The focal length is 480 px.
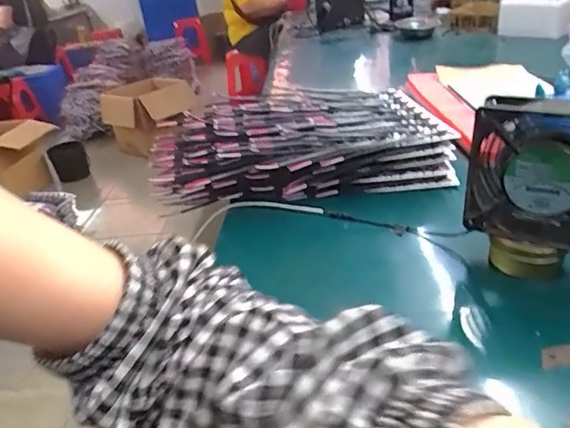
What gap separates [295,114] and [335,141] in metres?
0.09

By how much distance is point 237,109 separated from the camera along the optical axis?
2.210 feet

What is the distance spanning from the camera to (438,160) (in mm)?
588

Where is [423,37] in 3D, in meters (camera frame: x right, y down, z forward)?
(0.372, -0.472, 1.287)

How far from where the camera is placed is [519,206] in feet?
1.35

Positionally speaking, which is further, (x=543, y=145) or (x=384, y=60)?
(x=384, y=60)

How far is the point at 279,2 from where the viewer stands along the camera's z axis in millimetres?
2516

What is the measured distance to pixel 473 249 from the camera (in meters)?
0.46

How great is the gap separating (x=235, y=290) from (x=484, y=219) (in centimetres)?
26.5

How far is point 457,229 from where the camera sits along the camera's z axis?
1.560ft

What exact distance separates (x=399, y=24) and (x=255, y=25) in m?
1.53

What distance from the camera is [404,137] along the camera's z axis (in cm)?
58.1

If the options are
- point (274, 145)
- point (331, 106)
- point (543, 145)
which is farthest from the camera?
point (331, 106)

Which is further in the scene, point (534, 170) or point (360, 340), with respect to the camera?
point (534, 170)

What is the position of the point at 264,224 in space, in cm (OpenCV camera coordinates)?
(-2.6, 1.3, 60.8)

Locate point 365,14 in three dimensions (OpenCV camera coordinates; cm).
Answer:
(26.4, -65.3, 156.8)

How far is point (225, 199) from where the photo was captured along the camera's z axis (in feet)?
1.98

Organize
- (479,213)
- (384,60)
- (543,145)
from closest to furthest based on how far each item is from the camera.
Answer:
1. (543,145)
2. (479,213)
3. (384,60)

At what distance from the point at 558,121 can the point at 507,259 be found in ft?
0.42

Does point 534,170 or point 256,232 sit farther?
point 256,232

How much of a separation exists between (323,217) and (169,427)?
1.128 ft

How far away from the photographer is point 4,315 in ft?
0.76

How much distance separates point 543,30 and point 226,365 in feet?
3.90
